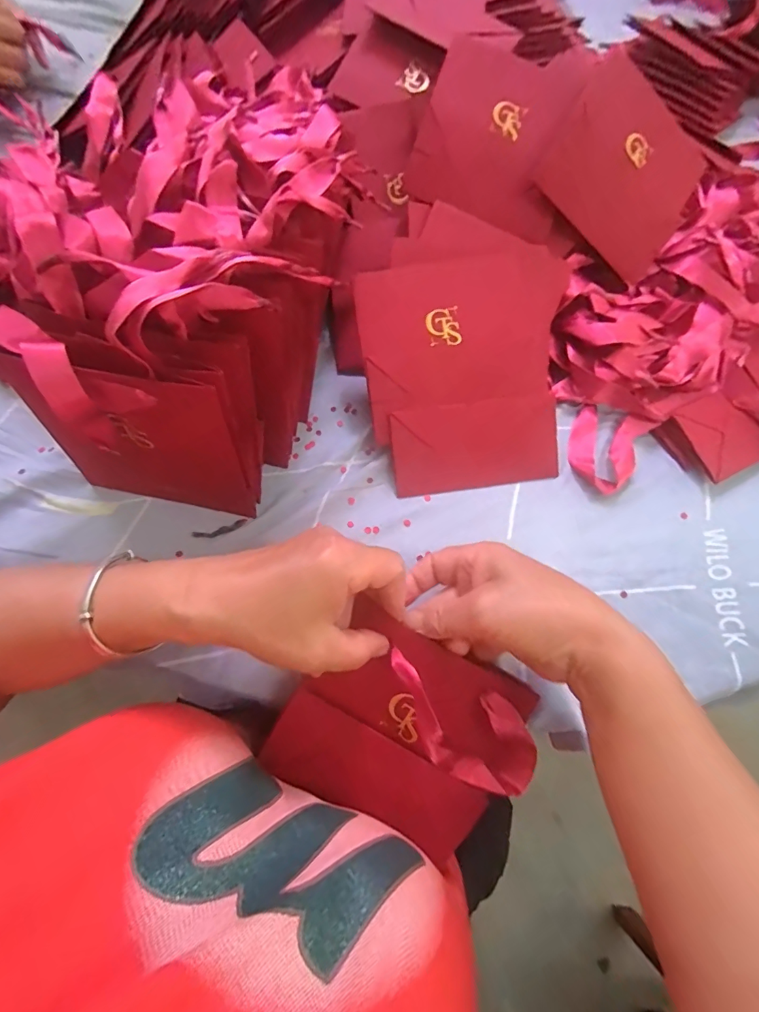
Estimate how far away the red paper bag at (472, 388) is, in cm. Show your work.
Edge pixels: (459, 258), (459, 490)
Real span ~ 19.3 cm
Apparent span = 490 - 258 = 232 px
Focal length ~ 440 px
Depth = focal length * real span / apparent span = 440 * 19.3 / 232 = 36.6 cm
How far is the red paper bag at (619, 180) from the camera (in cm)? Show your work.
Edge pixels: (615, 49), (633, 282)
Real span ~ 21.0 cm
Apparent span = sqrt((633 - 615)**2 + (282 - 49)**2) = 234 px
Depth = focal length * real span / apparent span = 440 * 21.0 / 234 = 39.5 cm
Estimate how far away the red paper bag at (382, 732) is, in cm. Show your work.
Edge pixels: (306, 678), (516, 794)
Real span ~ 14.7 cm
Apparent span = sqrt((516 - 306)**2 + (794 - 678)**2) = 240 px
Depth = focal length * real span / apparent span = 440 * 14.7 / 240 = 26.9 cm
